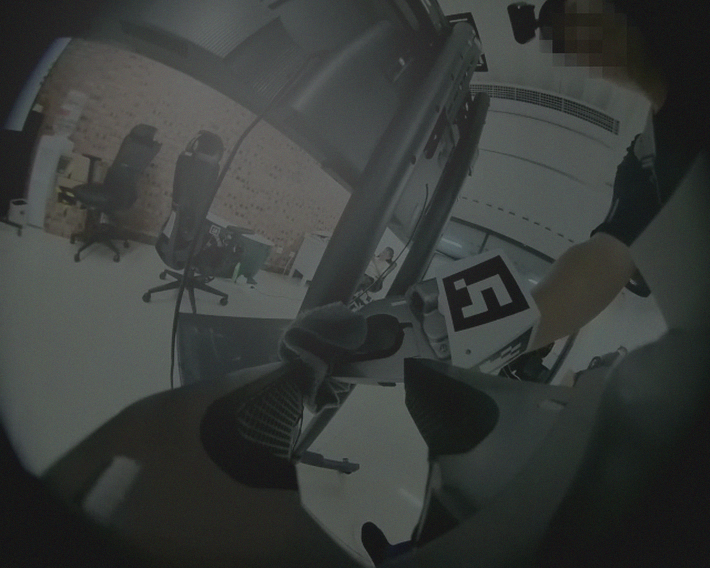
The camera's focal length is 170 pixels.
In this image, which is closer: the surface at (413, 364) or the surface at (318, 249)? surface at (413, 364)
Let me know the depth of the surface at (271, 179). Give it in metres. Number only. 2.00
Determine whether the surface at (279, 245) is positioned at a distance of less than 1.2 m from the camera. no
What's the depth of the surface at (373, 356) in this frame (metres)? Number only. 0.15
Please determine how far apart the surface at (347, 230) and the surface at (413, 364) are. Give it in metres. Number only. 0.14
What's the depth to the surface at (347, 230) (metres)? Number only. 0.17
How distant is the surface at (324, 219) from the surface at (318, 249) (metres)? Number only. 0.69
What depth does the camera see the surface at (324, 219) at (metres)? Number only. 2.97
